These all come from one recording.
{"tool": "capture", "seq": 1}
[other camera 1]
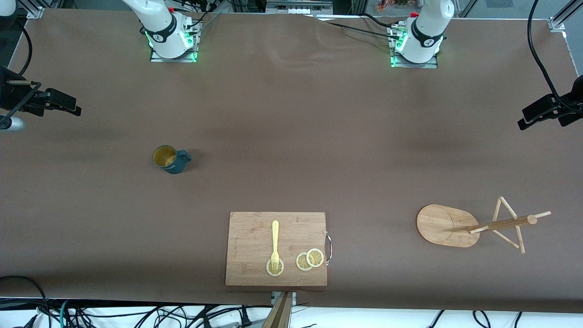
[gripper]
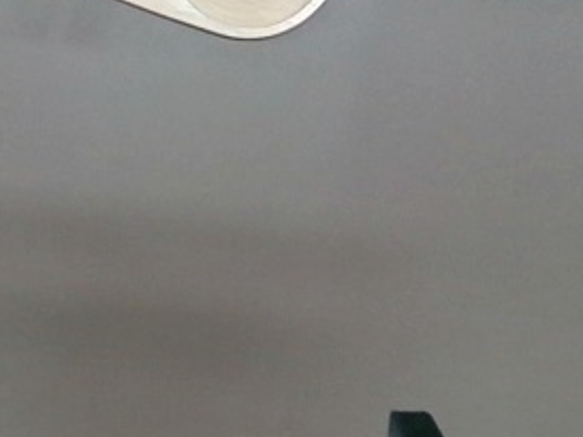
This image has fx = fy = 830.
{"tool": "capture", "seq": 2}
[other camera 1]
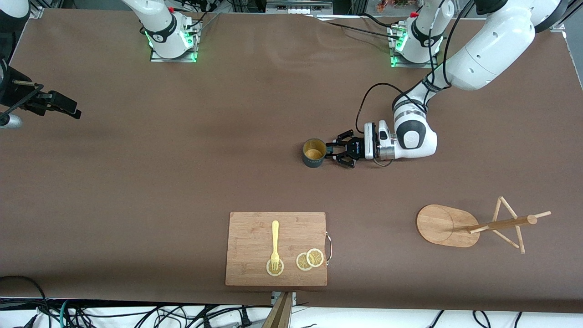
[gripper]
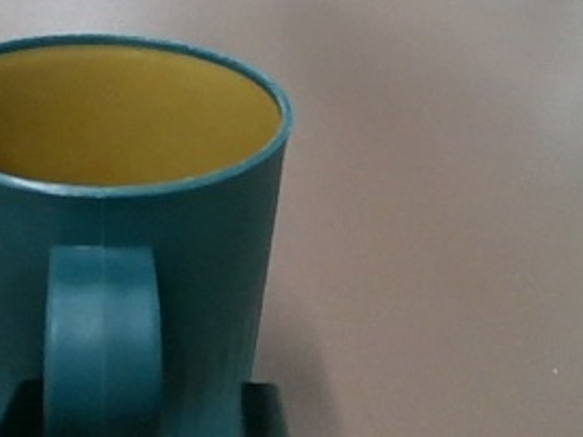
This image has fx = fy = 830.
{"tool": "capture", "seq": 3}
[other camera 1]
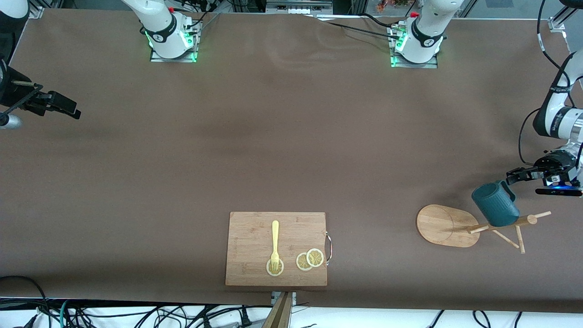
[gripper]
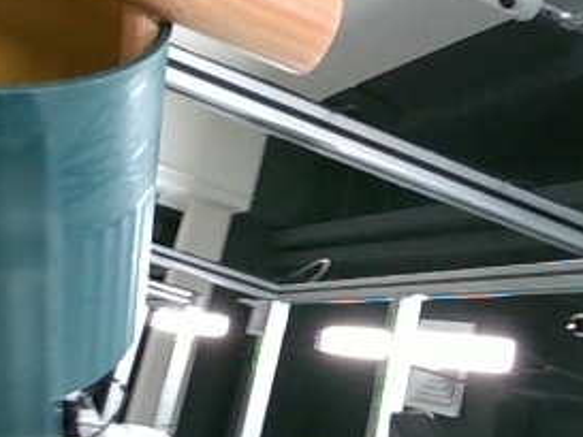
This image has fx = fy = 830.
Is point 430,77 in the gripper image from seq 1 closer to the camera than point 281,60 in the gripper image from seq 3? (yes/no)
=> No
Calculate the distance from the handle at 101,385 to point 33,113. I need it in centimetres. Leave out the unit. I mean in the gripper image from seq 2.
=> 9.5
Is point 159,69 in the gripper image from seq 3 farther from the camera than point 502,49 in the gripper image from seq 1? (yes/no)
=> No
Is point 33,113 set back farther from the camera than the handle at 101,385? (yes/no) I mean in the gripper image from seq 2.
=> Yes
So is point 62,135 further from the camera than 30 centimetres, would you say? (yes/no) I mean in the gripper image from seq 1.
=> Yes
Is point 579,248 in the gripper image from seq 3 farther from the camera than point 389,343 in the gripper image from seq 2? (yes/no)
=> Yes
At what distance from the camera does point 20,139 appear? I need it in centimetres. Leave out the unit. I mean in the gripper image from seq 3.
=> 16.0
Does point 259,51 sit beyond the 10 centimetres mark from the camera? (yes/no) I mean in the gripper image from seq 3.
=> Yes
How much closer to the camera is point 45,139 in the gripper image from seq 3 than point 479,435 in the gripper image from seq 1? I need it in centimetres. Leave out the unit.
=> 52.4
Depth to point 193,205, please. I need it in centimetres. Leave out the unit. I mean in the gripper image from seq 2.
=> 14.3
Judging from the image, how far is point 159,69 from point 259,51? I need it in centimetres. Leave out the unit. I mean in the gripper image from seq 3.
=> 2.9
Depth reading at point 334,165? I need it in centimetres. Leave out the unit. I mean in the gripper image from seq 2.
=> 37.2
